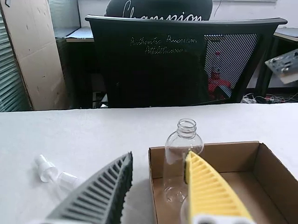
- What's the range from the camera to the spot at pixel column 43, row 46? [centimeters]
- The range from the camera to the spot at pixel column 43, row 46 is 141.1 centimeters.
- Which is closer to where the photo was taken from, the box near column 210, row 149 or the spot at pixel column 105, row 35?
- Between the spot at pixel column 105, row 35 and the box near column 210, row 149, the nearer to the camera turns out to be the box near column 210, row 149.
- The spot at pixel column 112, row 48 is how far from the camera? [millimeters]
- Seen from the camera, the spot at pixel column 112, row 48 lies at a depth of 665 millimeters.
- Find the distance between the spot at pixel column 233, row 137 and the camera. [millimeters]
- Along the camera's viewing axis, the spot at pixel column 233, row 137 is 435 millimeters out.
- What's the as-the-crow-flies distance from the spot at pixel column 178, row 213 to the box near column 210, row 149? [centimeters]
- Straight-line distance, the spot at pixel column 178, row 213 to the box near column 210, row 149: 10.0 centimeters.
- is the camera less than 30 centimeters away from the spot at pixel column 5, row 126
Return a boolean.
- false
